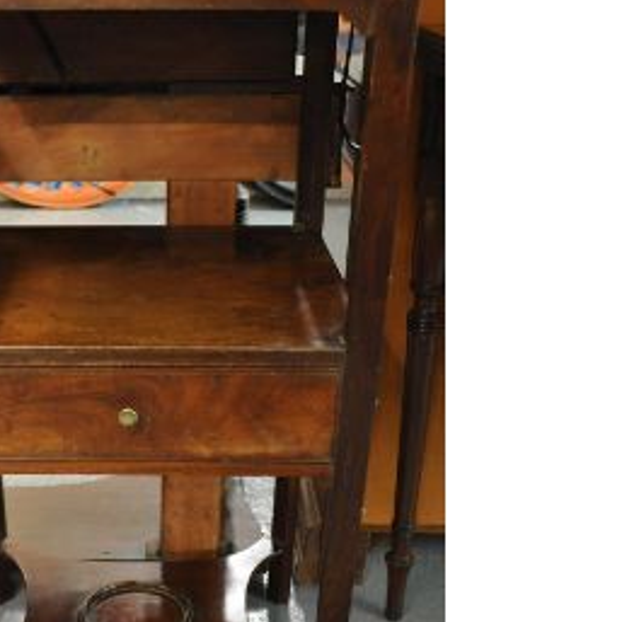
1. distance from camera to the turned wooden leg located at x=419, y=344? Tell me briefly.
Measured from the camera, the turned wooden leg located at x=419, y=344 is 5.5 ft away.
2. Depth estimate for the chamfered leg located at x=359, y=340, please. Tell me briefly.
Along the camera's viewing axis, the chamfered leg located at x=359, y=340 is 4.3 ft out.
